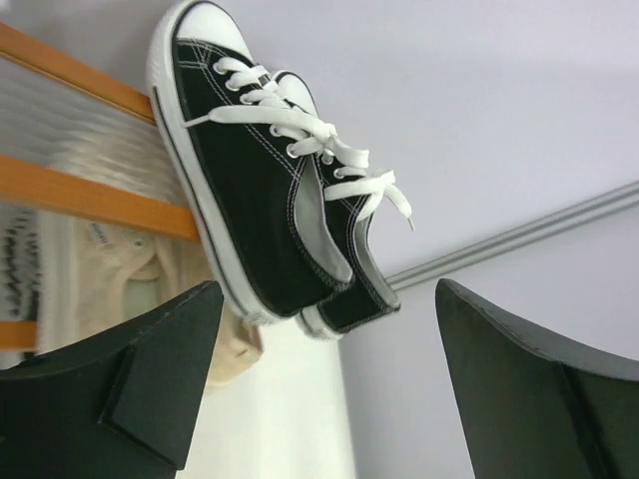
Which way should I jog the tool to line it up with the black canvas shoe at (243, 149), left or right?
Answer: From what I can see, left.
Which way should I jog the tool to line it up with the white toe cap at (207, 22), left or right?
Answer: From what I can see, left.
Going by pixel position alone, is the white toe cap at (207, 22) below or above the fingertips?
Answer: The white toe cap at (207, 22) appears above the fingertips in the photo.
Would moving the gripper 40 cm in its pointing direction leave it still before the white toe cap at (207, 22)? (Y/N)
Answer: N
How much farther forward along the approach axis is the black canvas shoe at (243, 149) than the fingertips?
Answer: 0.126 m from the fingertips.
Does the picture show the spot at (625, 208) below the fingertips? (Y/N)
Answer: N.
